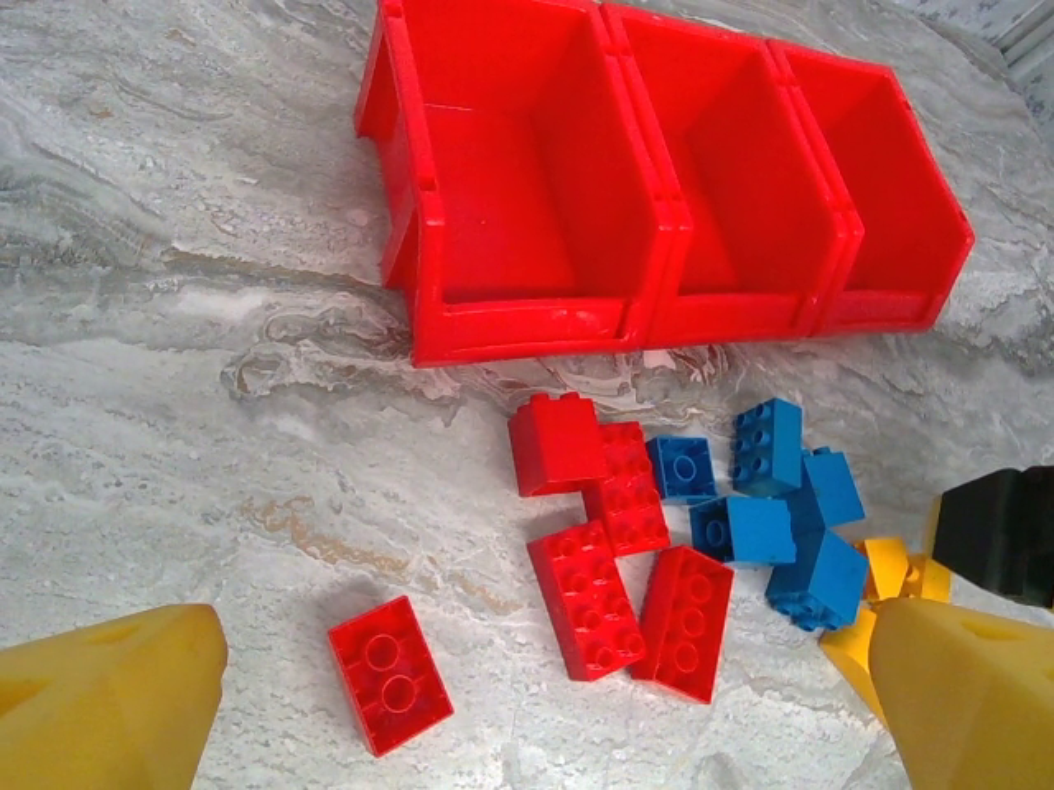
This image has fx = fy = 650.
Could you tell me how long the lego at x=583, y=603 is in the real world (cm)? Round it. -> 6 centimeters
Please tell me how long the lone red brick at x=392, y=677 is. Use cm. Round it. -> 5 centimeters
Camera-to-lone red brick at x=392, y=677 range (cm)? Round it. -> 24 centimeters
